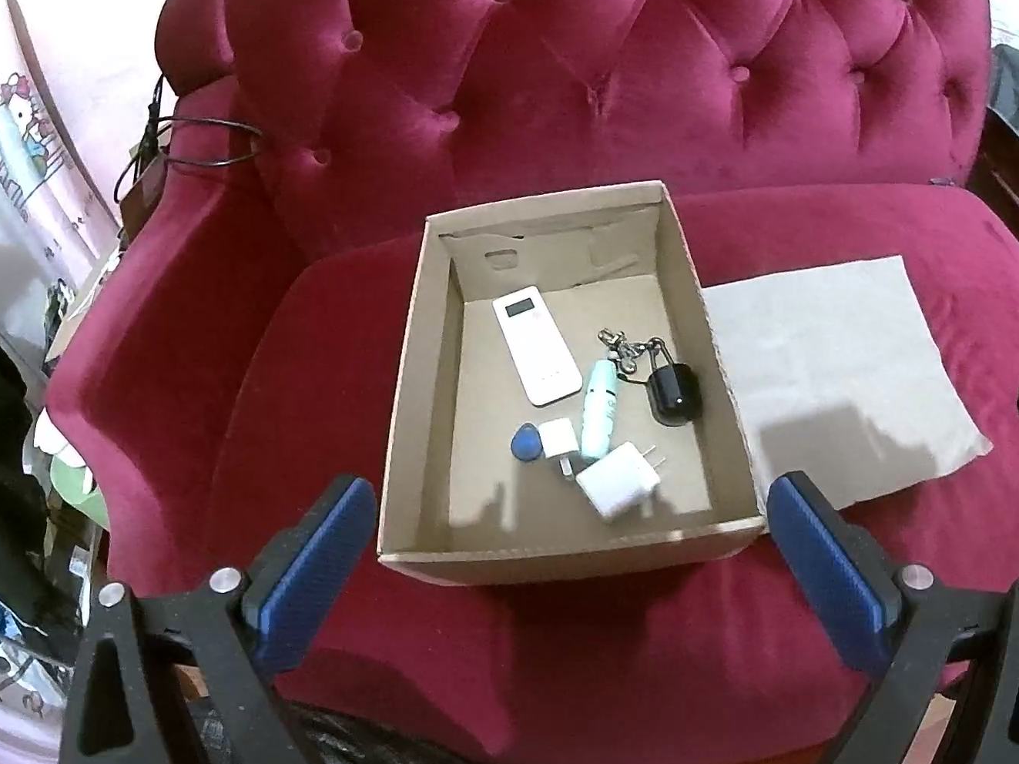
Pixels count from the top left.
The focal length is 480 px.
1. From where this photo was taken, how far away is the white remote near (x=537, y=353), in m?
0.411
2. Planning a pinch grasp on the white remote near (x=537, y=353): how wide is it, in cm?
4.7
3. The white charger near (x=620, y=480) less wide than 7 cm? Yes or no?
Yes
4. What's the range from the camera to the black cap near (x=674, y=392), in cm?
35.9
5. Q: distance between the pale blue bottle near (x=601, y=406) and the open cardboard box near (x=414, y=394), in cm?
14.3
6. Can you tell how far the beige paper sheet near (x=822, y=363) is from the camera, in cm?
38.7
